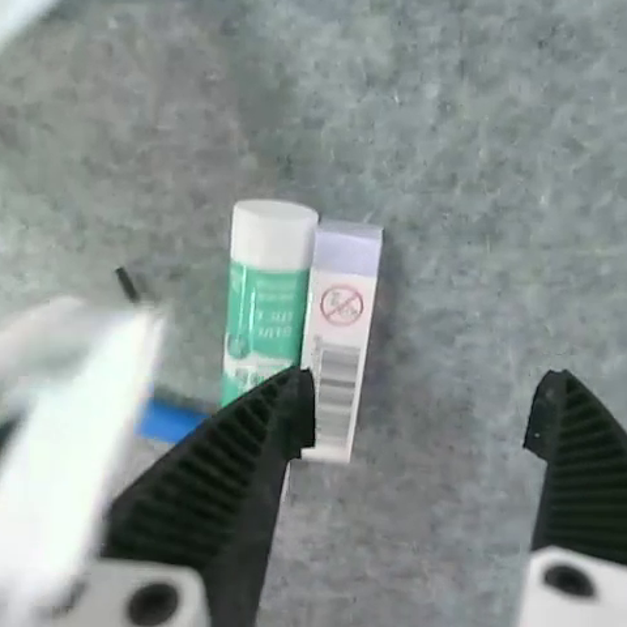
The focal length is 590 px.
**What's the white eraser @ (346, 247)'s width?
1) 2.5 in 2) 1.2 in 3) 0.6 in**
3) 0.6 in

